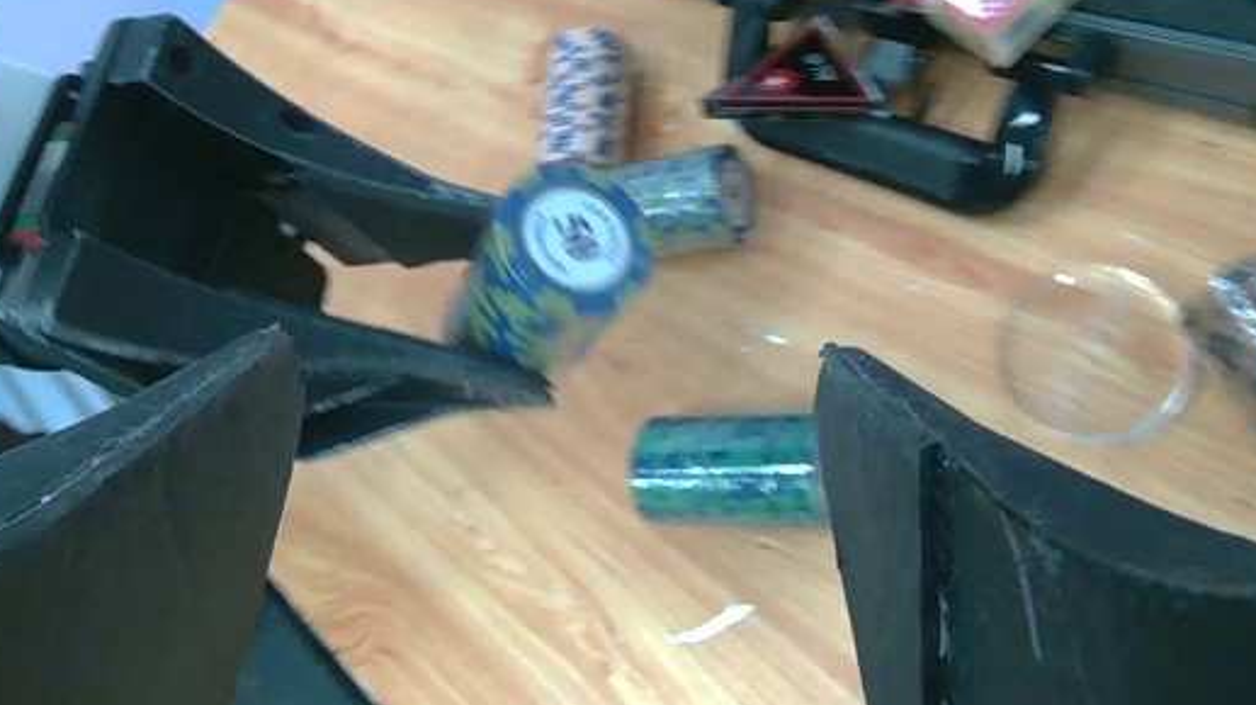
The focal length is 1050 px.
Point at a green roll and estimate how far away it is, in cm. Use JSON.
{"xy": [722, 470], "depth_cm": 34.5}
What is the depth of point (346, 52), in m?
0.634
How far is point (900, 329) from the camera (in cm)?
37.4
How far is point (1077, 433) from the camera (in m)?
0.326
